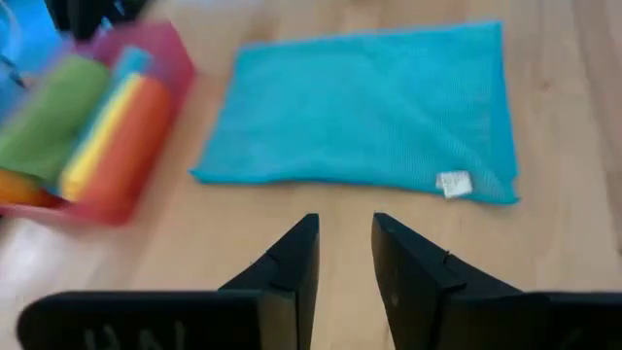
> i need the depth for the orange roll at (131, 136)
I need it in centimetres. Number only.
33.1
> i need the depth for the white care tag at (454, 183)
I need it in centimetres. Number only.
25.6
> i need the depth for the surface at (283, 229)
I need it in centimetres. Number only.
28.6
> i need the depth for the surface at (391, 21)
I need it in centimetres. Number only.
38.0
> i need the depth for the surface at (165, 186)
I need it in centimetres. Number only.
34.9
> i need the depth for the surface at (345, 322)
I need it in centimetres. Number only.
23.5
